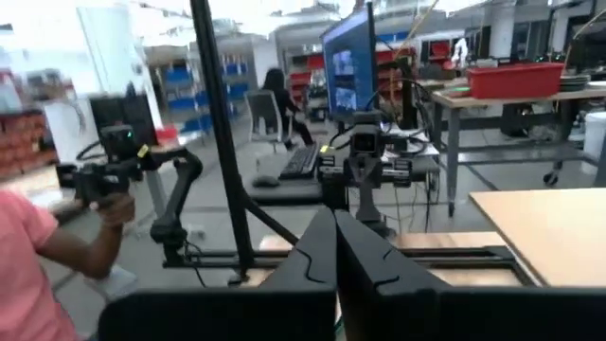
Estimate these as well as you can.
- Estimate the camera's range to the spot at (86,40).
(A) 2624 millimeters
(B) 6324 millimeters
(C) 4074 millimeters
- (A)
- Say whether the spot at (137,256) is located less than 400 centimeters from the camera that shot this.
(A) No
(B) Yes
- (B)
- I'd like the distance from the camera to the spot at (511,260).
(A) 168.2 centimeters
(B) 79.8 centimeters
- (B)
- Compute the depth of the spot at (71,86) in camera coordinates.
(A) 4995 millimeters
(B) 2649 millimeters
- (B)
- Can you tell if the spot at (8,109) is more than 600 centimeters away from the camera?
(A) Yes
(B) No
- (B)
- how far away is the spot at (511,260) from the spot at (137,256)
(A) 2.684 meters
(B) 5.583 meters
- (A)
